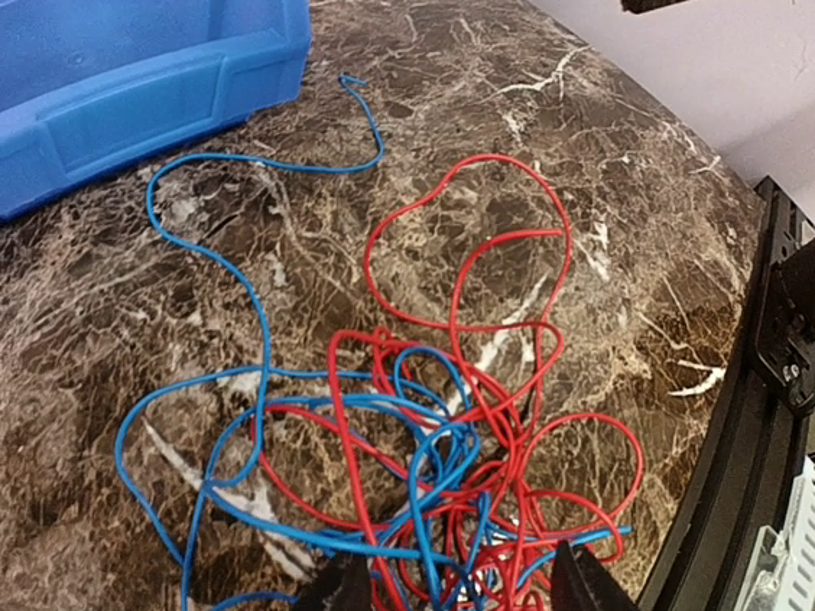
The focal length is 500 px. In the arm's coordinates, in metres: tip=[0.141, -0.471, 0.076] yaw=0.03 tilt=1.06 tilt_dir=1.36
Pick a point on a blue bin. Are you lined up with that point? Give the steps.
Blue bin: pixel (81, 45)
Going straight down, the gripper lands at: (383, 582)
Gap right in the image ~ -0.204 m
Gap up in the image ~ 0.227 m
Image right, in the arm's axes = (cos(yaw), sin(yaw)) = (cos(0.03), sin(0.03)) = (1.000, 0.030)
Image up, in the arm's axes = (-sin(yaw), cos(yaw)) = (-0.030, 1.000)
Move = gap right * image right + gap up * image up = -0.204 * (1.000, 0.030) + 0.227 * (-0.030, 1.000) = (-0.211, 0.221) m
Goal = tip + move = (0.141, -0.471) + (-0.211, 0.221) = (-0.070, -0.250) m
Length of the move = sqrt((-0.211)**2 + 0.221**2) = 0.306 m
Lined up (within 0.02 m)? 0.306 >= 0.02, so no
